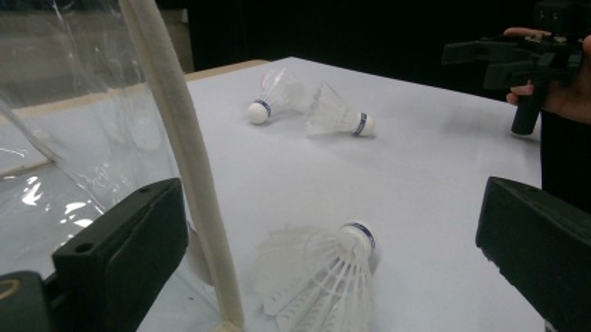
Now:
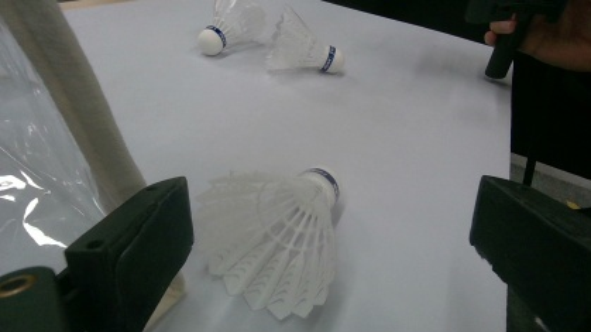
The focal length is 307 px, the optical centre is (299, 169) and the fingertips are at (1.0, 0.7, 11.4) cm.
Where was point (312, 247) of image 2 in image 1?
[352, 293]
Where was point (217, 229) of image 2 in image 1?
[271, 275]
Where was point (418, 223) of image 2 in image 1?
[450, 273]
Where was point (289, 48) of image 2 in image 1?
[326, 116]
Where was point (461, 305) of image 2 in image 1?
out of view
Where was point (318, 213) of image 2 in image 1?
[357, 262]
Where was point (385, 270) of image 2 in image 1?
[421, 316]
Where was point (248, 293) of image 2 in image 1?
out of view
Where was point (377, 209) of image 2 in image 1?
[411, 260]
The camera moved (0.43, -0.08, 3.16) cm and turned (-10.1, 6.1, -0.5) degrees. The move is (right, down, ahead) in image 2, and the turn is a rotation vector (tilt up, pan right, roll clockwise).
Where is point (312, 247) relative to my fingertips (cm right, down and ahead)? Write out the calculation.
In image 1: (352, 293)
Lens distortion: small
Without the rotation = (352, 293) rotated by (10.1, -6.1, 0.5) degrees = (316, 233)
Shift in y = 233 - 247 = -14 px
Pixels from centre = 233 - 169 = 64 px
Depth = (focal length * move down - pixels from centre * move ahead) / shift = (307 * (-0.08) - 64 * 3.16) / (-14) = (-24.56 - 202.24) / (-14) = -226.8 / (-14) = 16.2 cm
Right of the camera = (x - centre x) * depth / focal length = (312 - 299) * 16.2 / 307 = 0.7 cm
Down from the camera = (y - centre y) * depth / focal length = (247 - 169) * 16.2 / 307 = 4.1 cm
Offset = (right, down, depth) - fingertips = (0.7, 4.1, 16.2) - (1.0, 0.7, 11.4) = (-0.3, 3.4, 4.8) cm
Between the fingers? no
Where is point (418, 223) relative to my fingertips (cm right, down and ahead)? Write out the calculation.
In image 1: (450, 273)
Lens distortion: small, but the point shifts too little to triangulate reliably
Depth ≈ 19.0 cm
Right of the camera = (x - centre x) * depth / focal length = (418 - 299) * 19.0 / 307 = 7.4 cm
Down from the camera = (y - centre y) * depth / focal length = (223 - 169) * 19.0 / 307 = 3.3 cm
Offset = (right, down, depth) - fingertips = (7.4, 3.3, 19.0) - (1.0, 0.7, 11.4) = (6.4, 2.6, 7.6) cm
Between the fingers? no
